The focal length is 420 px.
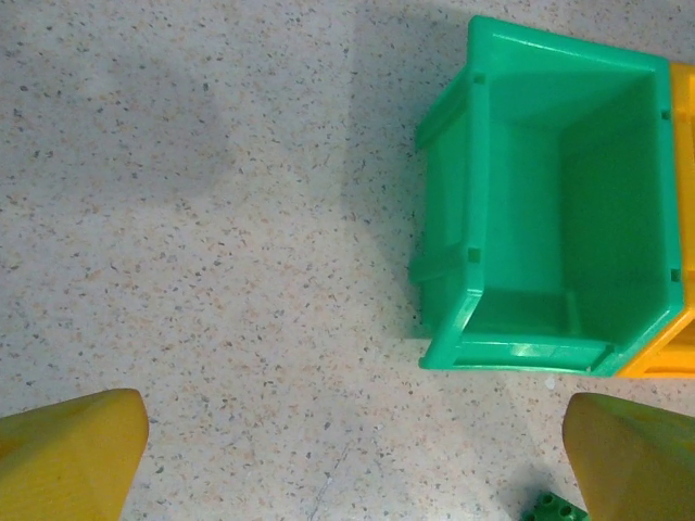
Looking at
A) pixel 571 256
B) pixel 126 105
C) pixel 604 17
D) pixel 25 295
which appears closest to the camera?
pixel 25 295

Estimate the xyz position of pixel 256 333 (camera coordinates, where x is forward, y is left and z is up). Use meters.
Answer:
(0.244, 0.052, -0.043)

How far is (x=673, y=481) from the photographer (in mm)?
62

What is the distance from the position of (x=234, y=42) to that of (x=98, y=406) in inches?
9.91

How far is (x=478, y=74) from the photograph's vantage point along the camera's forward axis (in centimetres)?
20.8

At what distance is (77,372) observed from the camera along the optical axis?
22.2 cm

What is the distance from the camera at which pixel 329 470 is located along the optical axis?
241 mm

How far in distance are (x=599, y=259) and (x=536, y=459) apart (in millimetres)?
132

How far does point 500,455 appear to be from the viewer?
0.26m

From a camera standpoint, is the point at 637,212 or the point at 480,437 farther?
the point at 480,437

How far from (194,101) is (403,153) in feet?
0.44

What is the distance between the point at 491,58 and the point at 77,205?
0.24 metres

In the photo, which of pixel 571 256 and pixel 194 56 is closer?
pixel 194 56

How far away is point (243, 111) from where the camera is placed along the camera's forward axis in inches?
10.30

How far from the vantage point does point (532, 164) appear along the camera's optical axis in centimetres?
29.7

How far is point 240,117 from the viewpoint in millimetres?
261

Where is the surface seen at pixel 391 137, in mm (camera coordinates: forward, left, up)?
(280, -29, 81)
